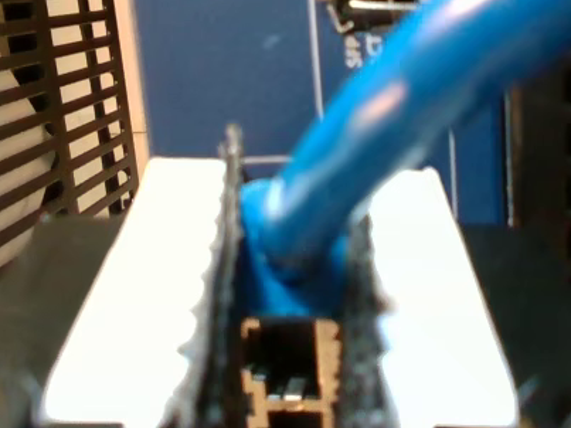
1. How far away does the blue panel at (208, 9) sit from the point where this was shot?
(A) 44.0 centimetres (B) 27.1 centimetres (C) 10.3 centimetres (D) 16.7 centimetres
C
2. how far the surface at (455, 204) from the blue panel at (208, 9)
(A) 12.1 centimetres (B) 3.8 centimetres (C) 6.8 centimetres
B
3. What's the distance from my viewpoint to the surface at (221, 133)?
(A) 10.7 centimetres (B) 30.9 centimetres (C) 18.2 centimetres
A
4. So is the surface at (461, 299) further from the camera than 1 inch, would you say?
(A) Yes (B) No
A
